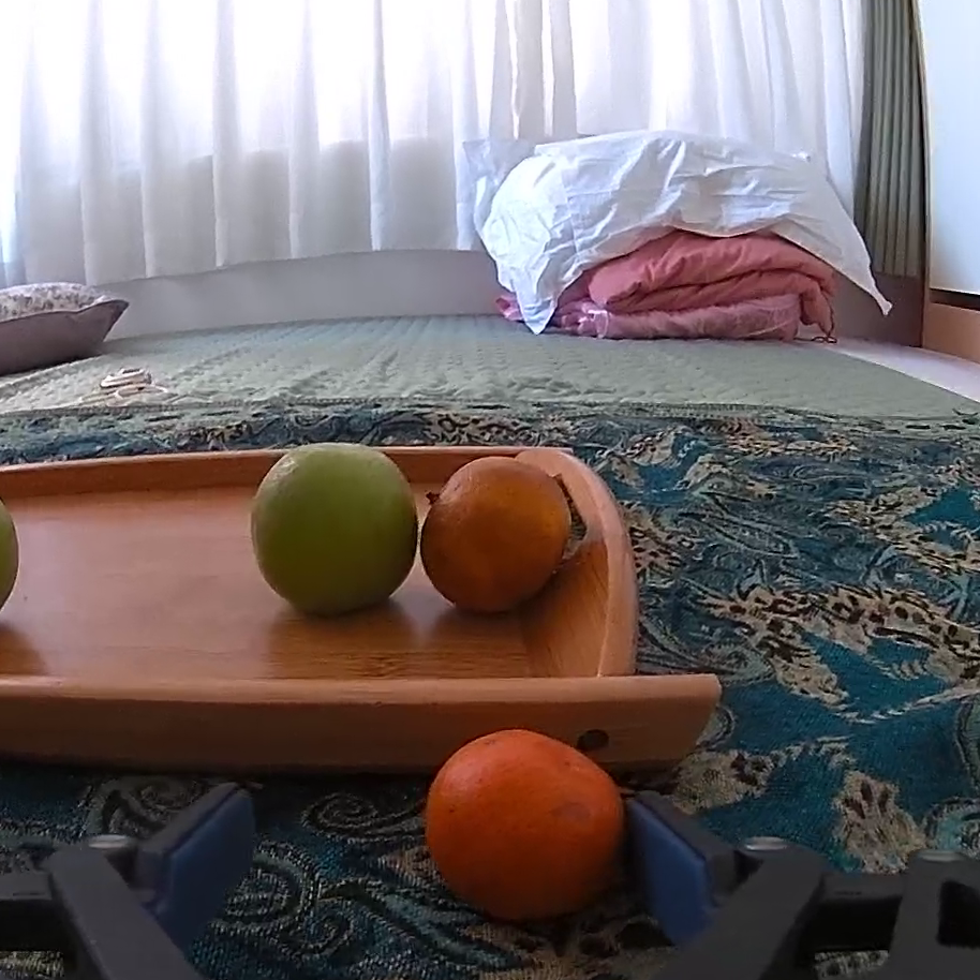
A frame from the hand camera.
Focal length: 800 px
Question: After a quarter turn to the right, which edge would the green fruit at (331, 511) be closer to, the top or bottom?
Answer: Top.

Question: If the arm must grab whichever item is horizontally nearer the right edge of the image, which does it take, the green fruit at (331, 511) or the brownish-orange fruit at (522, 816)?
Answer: The brownish-orange fruit.

